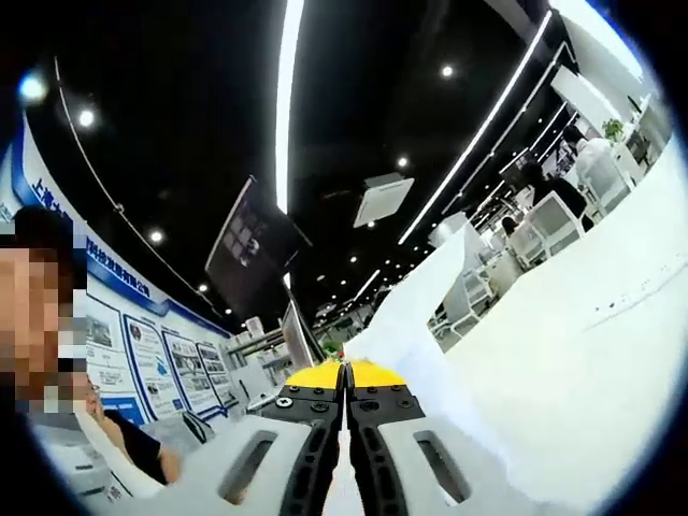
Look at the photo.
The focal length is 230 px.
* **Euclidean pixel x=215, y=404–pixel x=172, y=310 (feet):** 4.9
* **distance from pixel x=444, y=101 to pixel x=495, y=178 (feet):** 14.2
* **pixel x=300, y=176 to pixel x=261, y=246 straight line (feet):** 7.1
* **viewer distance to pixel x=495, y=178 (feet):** 17.6
